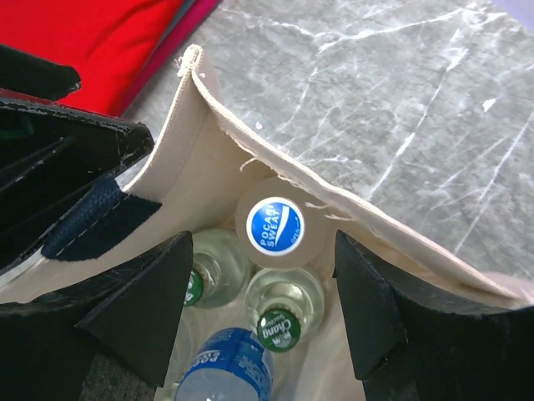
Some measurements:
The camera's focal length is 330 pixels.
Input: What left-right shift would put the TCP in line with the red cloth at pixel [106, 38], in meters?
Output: 0.173 m left.
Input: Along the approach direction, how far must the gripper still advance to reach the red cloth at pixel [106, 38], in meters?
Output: Approx. 0.266 m.
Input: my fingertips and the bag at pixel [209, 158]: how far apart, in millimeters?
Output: Approx. 50 mm.
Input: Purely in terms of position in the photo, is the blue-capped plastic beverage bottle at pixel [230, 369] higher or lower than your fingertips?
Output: Lower.
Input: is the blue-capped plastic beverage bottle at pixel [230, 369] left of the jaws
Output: Yes.
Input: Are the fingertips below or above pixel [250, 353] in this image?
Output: Above.
